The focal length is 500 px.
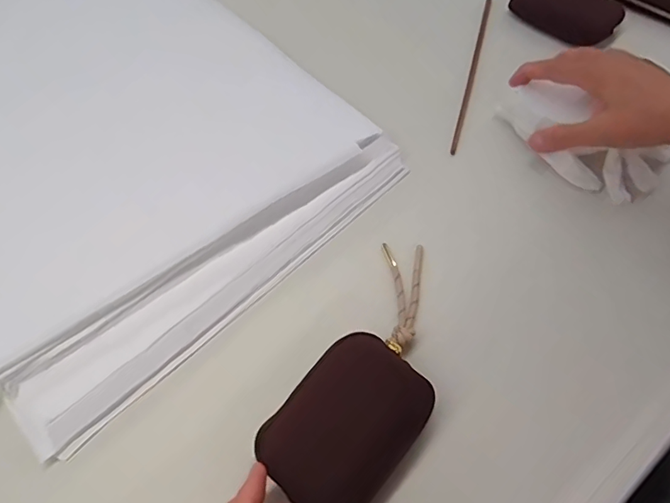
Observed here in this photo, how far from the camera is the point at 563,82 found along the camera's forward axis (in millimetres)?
434

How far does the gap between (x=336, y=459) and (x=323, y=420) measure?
0.085 ft

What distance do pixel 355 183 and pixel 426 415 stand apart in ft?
0.674

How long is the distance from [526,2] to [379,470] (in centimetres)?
52.3

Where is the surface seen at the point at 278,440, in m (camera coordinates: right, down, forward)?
(-0.036, 0.122, 0.326)

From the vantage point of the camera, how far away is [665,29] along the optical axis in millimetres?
575

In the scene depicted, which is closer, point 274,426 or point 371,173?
point 274,426

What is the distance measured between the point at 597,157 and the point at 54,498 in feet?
1.679

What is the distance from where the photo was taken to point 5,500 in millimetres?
352

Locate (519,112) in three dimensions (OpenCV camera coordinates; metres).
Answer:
(0.175, -0.132, 0.470)

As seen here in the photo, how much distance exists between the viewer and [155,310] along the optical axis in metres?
0.406

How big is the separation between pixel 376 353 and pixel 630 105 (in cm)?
26.8

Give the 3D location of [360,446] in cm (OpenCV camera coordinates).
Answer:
(1.7, 12.9, 33.0)

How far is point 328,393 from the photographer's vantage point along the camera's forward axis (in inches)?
13.45

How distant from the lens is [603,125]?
1.289 ft

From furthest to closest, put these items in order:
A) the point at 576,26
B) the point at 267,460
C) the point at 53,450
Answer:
the point at 576,26 → the point at 53,450 → the point at 267,460

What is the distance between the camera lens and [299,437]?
0.329 meters

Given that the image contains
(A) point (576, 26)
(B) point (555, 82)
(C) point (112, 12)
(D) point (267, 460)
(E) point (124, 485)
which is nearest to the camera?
(D) point (267, 460)

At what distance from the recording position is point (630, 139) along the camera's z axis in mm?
390

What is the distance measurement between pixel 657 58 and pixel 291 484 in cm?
63.8

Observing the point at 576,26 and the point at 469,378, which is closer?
the point at 469,378

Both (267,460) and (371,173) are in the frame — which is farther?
(371,173)

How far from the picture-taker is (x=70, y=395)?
36.7cm
